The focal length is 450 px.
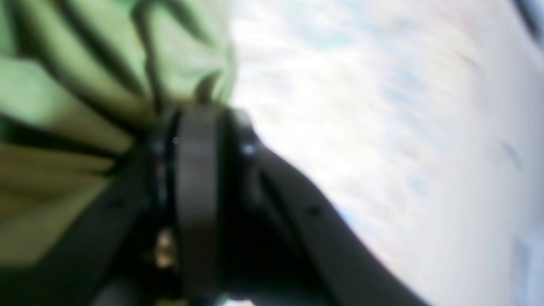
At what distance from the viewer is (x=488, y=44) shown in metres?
0.540

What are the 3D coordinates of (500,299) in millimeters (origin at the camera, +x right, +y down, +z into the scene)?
(254, 167, 540)

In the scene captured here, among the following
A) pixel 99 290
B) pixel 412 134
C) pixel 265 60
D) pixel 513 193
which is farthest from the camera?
pixel 513 193

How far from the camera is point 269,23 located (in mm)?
290

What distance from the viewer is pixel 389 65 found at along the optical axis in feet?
1.282

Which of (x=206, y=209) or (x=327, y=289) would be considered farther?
(x=206, y=209)

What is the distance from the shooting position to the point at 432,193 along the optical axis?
0.435 m

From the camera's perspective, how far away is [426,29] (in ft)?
1.435

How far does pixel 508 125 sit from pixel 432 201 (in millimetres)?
206

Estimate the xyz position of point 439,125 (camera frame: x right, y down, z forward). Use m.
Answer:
(0.154, -0.026, 0.450)

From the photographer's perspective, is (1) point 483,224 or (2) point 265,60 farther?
(1) point 483,224

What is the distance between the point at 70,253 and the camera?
68 millimetres

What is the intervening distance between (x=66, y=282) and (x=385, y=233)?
0.339 meters

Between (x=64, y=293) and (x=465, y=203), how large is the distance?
1.569 ft

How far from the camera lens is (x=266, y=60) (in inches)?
11.23

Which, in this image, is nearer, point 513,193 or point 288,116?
point 288,116

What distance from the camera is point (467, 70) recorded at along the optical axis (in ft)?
1.636

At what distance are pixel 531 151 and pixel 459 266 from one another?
24.3 cm

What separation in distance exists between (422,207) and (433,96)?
4.14 inches

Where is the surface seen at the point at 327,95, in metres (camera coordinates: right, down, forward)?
(0.038, -0.040, 0.329)

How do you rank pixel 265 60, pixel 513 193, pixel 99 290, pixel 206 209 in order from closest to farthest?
pixel 99 290
pixel 206 209
pixel 265 60
pixel 513 193

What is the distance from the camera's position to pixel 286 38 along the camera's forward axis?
0.987ft

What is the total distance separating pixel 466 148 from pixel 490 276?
0.149m
